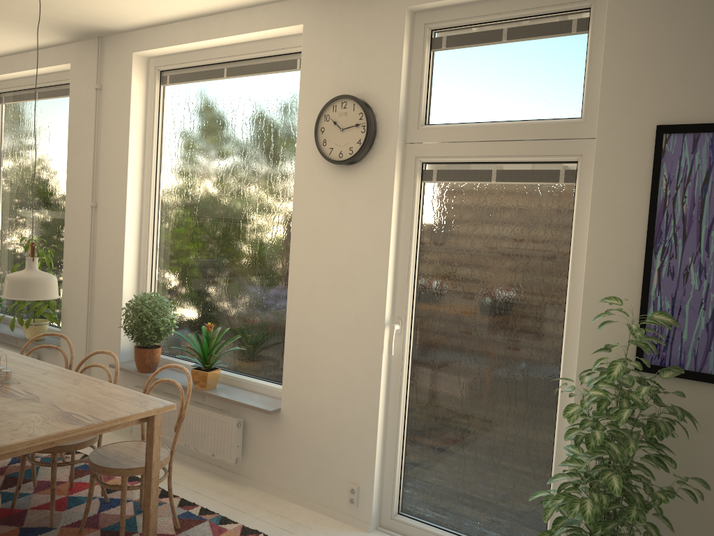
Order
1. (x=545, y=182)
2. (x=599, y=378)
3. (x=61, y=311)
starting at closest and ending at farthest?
1. (x=599, y=378)
2. (x=545, y=182)
3. (x=61, y=311)

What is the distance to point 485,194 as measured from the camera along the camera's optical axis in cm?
304

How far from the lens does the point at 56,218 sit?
526 centimetres

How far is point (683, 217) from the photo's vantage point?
2437mm

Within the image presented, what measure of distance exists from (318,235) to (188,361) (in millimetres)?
1548

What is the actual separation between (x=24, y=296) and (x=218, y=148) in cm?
187

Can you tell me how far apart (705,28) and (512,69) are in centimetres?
83

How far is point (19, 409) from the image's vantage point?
2.62m

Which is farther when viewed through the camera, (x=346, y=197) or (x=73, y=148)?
(x=73, y=148)

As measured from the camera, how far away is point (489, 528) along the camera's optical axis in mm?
3049

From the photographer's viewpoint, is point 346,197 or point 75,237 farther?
point 75,237

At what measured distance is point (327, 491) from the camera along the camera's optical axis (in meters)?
3.46

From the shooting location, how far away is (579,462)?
2.27 meters

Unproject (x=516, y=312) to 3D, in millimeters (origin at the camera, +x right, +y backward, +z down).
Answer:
(762, -2958, 234)

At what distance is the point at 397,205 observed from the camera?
324cm

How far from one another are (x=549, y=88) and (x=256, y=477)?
8.99ft

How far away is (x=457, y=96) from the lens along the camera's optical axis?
3.12m

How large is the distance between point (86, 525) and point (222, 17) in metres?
3.02

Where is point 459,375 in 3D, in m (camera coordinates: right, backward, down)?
(0.52, -3.13, 0.56)

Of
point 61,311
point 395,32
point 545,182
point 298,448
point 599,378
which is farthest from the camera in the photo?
point 61,311

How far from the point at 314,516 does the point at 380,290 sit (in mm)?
1331

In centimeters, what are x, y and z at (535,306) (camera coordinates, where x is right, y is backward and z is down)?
(84, -291, 20)

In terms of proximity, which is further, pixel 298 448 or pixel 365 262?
pixel 298 448
